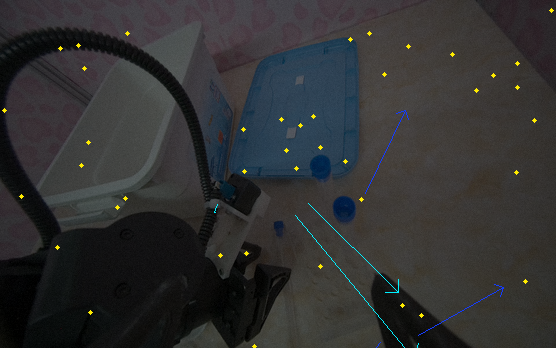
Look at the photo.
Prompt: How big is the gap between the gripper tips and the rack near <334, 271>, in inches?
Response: It's 7.8 inches.

